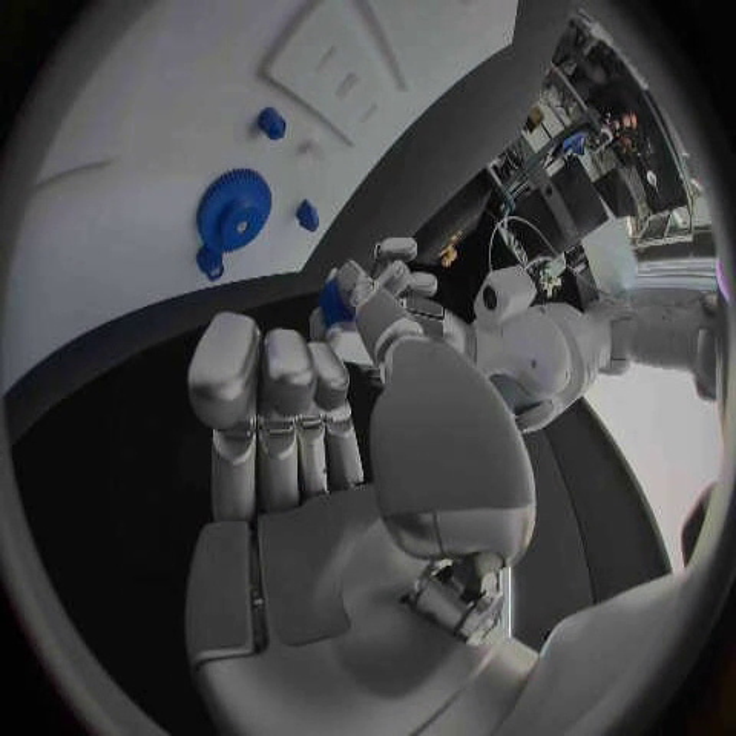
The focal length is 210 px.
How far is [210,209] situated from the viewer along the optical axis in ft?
0.333

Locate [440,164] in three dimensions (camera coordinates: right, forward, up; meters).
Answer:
(0.141, 0.287, 0.290)

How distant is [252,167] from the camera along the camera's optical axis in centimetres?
11.1

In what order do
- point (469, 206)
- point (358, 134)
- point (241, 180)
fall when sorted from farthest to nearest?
1. point (469, 206)
2. point (358, 134)
3. point (241, 180)

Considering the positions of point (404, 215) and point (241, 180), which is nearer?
point (241, 180)

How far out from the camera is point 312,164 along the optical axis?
14.8 centimetres

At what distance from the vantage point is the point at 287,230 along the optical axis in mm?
201

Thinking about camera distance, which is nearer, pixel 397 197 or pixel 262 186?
pixel 262 186

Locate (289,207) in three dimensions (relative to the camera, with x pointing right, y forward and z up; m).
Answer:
(-0.071, 0.174, 0.126)

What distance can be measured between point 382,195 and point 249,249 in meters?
0.210

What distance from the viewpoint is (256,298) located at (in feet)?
0.902

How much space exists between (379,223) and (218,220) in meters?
0.310

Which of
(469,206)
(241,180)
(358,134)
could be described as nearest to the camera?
(241,180)

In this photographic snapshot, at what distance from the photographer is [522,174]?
0.643m

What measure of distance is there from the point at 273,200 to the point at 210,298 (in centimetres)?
11.5

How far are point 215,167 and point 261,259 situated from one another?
0.388 ft

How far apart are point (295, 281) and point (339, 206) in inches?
5.20

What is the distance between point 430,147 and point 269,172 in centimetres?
24.0

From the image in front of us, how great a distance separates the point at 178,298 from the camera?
0.492ft

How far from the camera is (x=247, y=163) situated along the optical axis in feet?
0.347

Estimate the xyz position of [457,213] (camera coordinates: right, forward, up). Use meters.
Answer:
(0.558, 1.008, 0.719)

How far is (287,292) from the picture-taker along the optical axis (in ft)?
1.090

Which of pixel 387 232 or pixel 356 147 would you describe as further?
pixel 387 232
